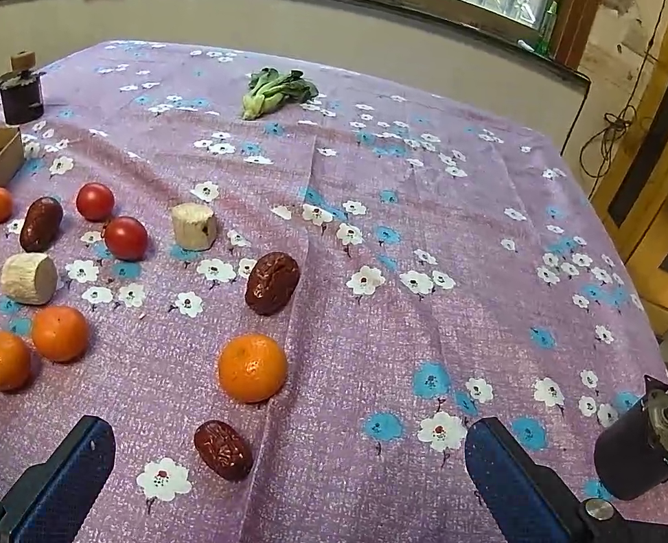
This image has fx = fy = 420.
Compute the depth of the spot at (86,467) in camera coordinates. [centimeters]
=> About 8.1 centimeters.
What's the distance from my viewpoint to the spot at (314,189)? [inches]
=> About 14.9 inches.
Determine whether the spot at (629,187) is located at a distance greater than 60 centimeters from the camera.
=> Yes.
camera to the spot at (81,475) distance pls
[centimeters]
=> About 7.8 centimeters.
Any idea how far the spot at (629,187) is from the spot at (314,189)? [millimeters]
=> About 1371 millimeters.
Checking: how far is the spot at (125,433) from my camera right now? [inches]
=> About 7.3 inches.
